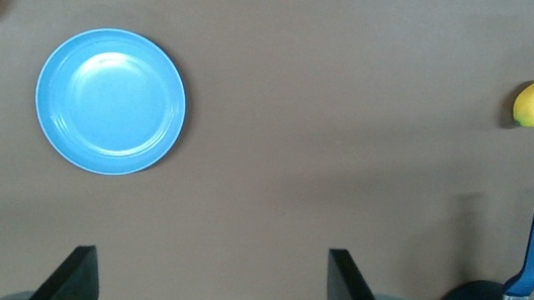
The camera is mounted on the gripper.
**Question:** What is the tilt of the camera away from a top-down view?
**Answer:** About 15°

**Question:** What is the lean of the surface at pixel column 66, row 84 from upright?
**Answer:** About 77°

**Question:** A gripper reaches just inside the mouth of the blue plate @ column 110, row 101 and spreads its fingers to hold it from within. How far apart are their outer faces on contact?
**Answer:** About 7 inches

